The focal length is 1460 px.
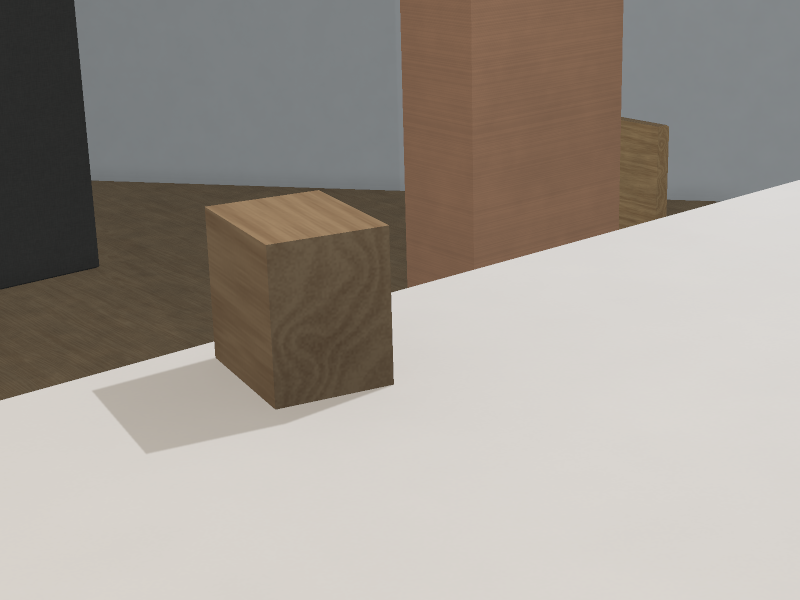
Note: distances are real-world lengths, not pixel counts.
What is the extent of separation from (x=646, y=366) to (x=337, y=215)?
0.259 ft

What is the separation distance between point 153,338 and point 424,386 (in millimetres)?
2459

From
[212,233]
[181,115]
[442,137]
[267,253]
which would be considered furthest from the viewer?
[181,115]

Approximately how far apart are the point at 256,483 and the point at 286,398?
0.125 feet

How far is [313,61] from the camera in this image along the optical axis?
3722 millimetres

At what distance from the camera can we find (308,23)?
3.694m

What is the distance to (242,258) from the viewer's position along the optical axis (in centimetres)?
32.0

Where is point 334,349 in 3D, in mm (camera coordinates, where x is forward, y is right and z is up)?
(320, -14, -11)

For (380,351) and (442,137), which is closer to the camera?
(380,351)

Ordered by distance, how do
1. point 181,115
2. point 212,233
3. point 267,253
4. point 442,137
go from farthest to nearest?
1. point 181,115
2. point 442,137
3. point 212,233
4. point 267,253

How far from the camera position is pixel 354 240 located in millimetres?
315

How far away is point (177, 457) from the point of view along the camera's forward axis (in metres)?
0.295

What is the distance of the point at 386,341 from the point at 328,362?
0.047 feet

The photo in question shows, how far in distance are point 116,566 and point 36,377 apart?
7.830 feet

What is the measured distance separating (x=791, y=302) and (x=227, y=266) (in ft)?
0.483

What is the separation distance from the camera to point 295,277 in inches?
12.22

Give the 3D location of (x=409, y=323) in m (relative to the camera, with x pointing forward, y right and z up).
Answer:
(0.369, 0.002, -0.006)

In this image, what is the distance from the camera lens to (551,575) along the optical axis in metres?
0.245

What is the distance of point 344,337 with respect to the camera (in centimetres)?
32.0

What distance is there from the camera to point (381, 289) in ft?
1.053

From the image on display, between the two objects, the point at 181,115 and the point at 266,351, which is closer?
the point at 266,351

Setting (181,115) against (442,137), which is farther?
(181,115)

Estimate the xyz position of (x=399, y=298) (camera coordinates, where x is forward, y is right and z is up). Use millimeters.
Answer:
(388, 0, 0)
